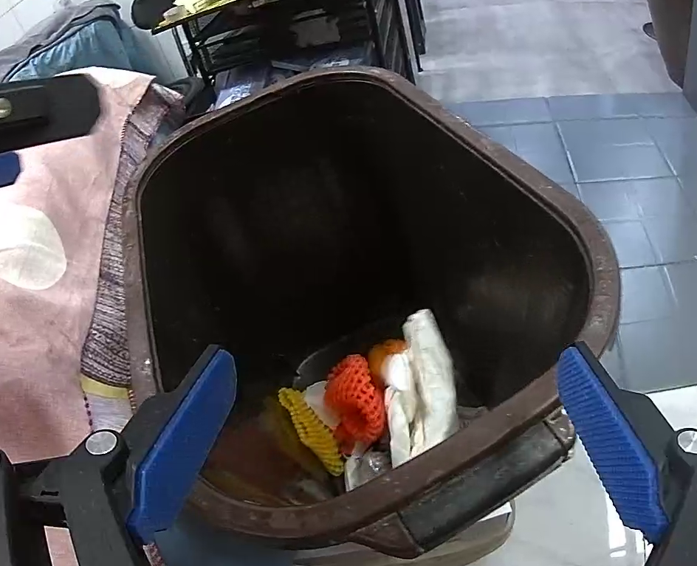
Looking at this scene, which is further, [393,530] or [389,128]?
[389,128]

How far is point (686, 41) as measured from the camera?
1.186 m

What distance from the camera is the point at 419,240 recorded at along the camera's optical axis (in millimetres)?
392

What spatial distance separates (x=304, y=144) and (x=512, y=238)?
0.650 ft

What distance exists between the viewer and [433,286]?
42.7 centimetres

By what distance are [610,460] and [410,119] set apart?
257mm

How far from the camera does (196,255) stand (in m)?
0.346

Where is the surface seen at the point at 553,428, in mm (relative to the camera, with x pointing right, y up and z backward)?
(67, -51, -136)

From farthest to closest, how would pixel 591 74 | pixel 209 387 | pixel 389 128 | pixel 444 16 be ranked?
pixel 444 16, pixel 591 74, pixel 389 128, pixel 209 387

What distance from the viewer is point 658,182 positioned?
3.227 feet

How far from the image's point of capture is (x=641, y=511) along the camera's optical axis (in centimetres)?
6.0

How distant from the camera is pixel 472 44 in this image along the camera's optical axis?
6.489 ft

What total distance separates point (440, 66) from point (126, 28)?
1.386 meters

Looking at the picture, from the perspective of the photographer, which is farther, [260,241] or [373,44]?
[373,44]

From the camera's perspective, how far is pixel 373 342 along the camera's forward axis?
1.733ft

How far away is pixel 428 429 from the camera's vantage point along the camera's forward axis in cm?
35.3

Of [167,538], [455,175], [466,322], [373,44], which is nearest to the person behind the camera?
[167,538]

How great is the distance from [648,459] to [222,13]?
0.855m

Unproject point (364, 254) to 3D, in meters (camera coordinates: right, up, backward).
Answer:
(0.016, 0.029, -0.457)

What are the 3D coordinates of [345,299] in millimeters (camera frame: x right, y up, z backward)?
(-3, -18, -499)

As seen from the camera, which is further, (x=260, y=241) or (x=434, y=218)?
(x=260, y=241)

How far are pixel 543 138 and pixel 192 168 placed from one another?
120.3 cm

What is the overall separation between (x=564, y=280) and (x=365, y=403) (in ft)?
0.769
